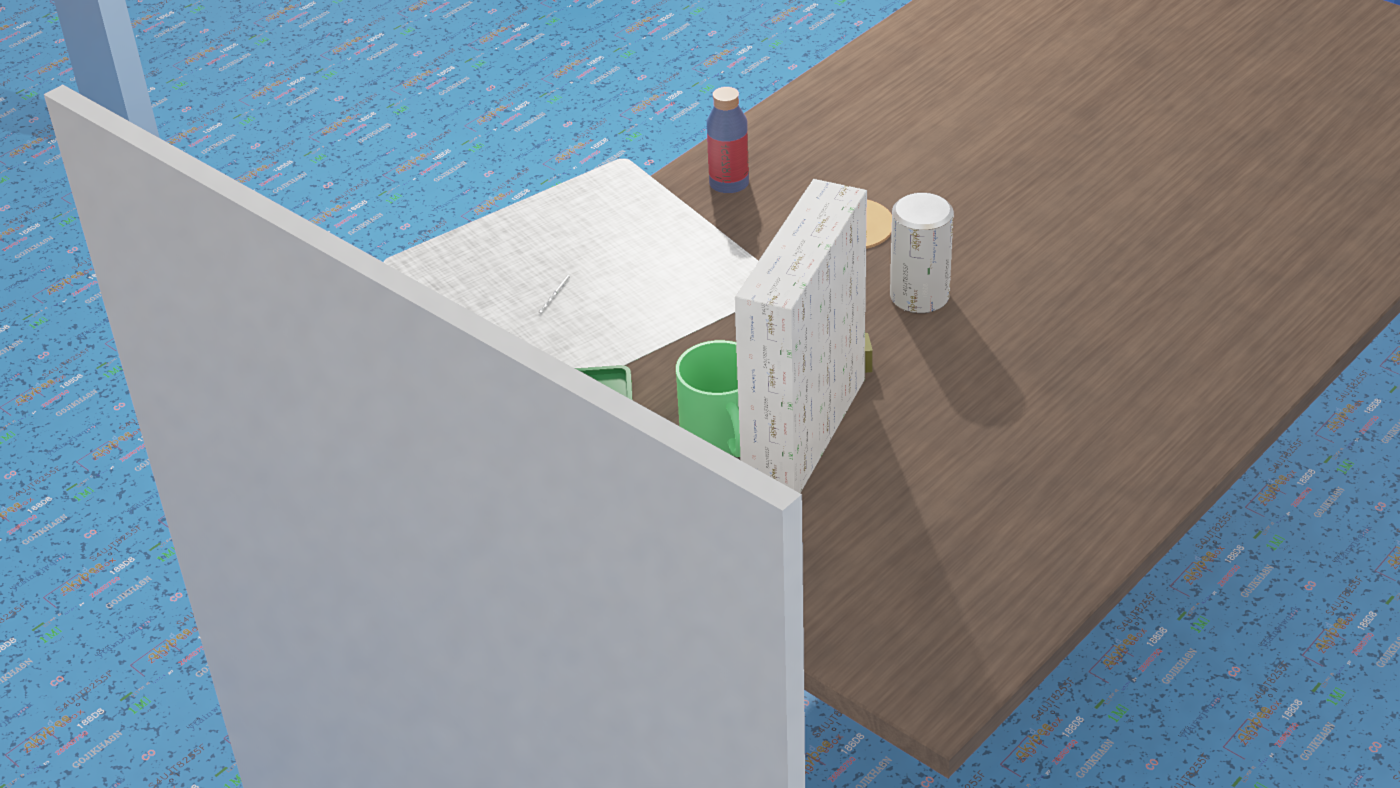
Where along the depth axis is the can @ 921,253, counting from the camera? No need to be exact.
224 cm.
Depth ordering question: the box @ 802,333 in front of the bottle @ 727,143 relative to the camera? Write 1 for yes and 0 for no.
1
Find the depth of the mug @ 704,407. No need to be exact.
209 cm.
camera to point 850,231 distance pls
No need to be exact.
204 cm.
